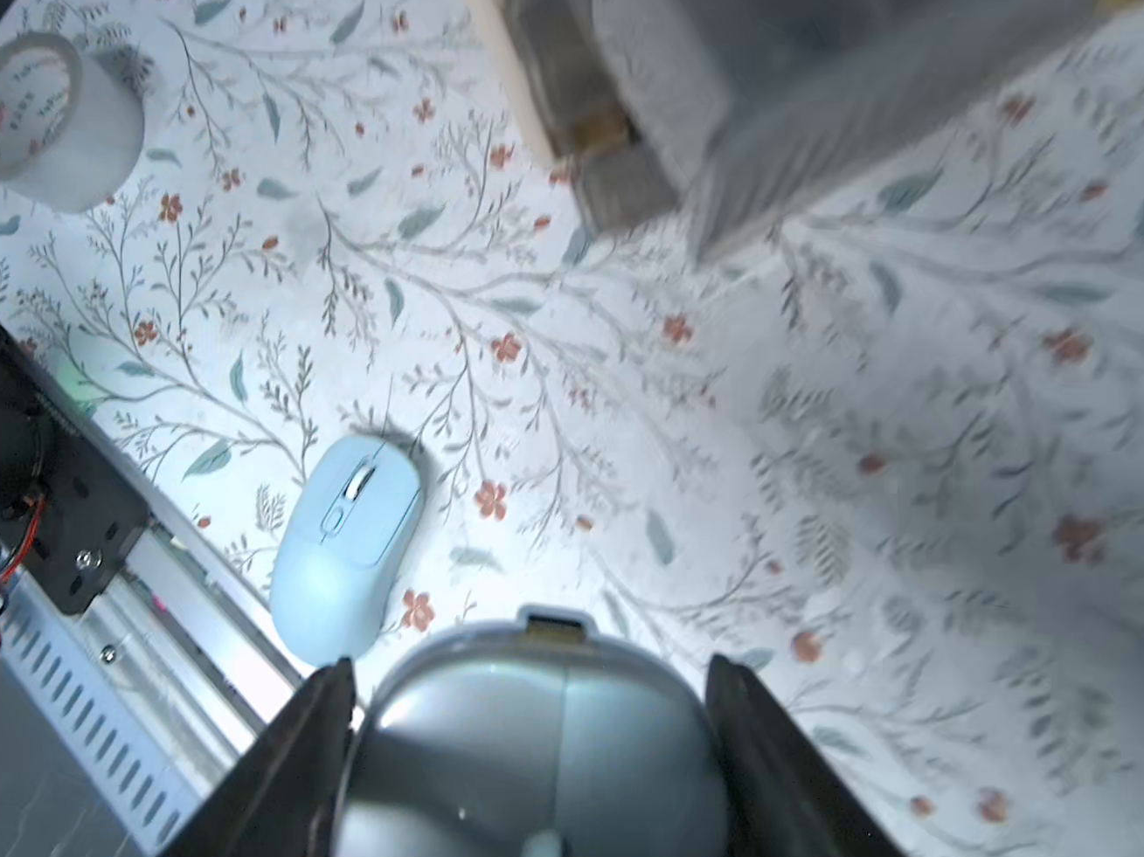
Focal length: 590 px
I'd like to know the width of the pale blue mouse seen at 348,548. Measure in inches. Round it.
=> About 2 in
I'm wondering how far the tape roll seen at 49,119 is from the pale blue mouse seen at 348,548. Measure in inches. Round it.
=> About 13 in
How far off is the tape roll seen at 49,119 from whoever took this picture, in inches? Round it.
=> About 15 in
